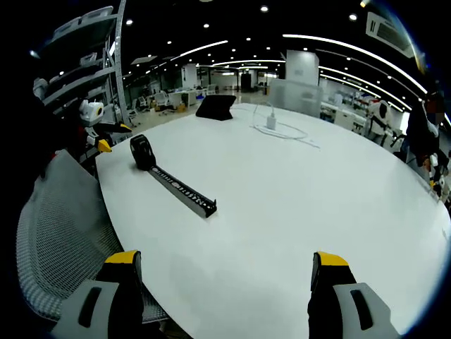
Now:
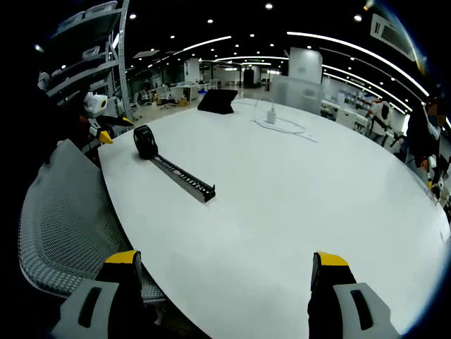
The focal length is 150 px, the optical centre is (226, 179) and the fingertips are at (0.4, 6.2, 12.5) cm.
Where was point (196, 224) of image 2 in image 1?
[198, 241]
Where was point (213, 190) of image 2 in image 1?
[214, 205]
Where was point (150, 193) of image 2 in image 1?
[148, 208]
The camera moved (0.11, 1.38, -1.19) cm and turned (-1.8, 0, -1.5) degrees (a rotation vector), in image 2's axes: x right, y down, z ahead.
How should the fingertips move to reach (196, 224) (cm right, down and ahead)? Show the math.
Match in image 1: (198, 241)
Lens distortion: too large to triangulate
Depth ≈ 21.1 cm
Right of the camera ≈ -4.3 cm
Down from the camera ≈ 6.7 cm
Offset = (right, down, depth) - fingertips = (-4.3, 6.7, 21.1) - (0.4, 6.2, 12.5) = (-4.7, 0.5, 8.6) cm
Between the fingers? no
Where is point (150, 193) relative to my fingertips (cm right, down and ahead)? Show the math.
Match in image 1: (148, 208)
Lens distortion: too large to triangulate
Depth ≈ 26.0 cm
Right of the camera ≈ -14.6 cm
Down from the camera ≈ 2.8 cm
Offset = (right, down, depth) - fingertips = (-14.6, 2.8, 26.0) - (0.4, 6.2, 12.5) = (-15.0, -3.4, 13.5) cm
Between the fingers? no
